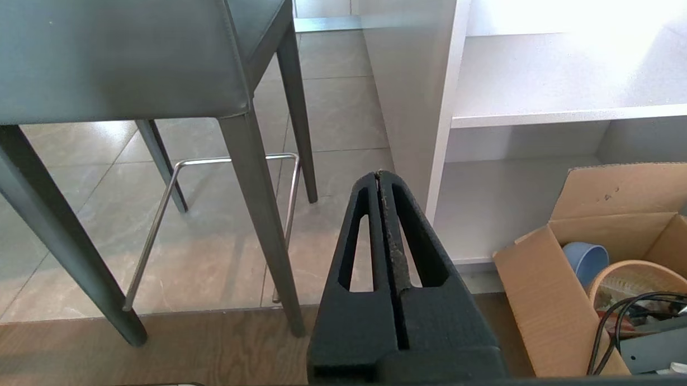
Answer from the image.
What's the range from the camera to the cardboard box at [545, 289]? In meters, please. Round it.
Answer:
0.60
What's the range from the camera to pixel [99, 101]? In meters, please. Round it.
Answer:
0.42
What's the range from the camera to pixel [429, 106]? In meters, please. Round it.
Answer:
0.58
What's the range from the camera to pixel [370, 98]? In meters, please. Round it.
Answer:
1.54
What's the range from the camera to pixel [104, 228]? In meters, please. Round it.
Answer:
1.04
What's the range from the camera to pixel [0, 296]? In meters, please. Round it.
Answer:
0.89
